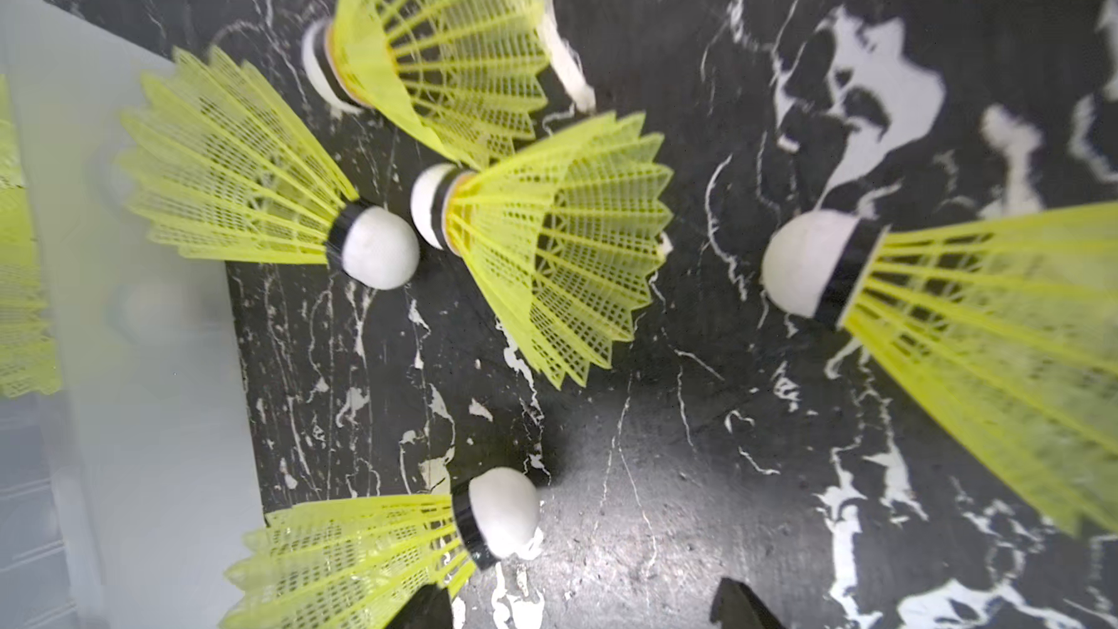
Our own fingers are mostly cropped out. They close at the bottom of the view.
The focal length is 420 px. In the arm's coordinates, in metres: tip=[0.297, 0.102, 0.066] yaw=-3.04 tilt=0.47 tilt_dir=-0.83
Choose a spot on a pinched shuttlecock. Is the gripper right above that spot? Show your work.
Pinched shuttlecock: pixel (1034, 321)
Going straight down, the gripper lands at: (633, 503)
Error right in the picture ≈ 0.082 m
Error up in the picture ≈ 0.061 m
Picture right, in the arm's axes = (cos(yaw), sin(yaw)) = (cos(-3.04), sin(-3.04)) = (-0.995, -0.101)
Picture up, in the arm's axes = (-sin(yaw), cos(yaw)) = (0.101, -0.995)
Move = error right * picture right + error up * picture up = 0.082 * (-0.995, -0.101) + 0.061 * (0.101, -0.995) = (-0.075, -0.069) m
New position = tip + move = (0.297, 0.102) + (-0.075, -0.069) = (0.222, 0.033) m
Distance to move = sqrt((-0.075)^2 + (-0.069)^2) = 0.102 m
Lined up (within 0.02 m)? 0.102 >= 0.02, so no
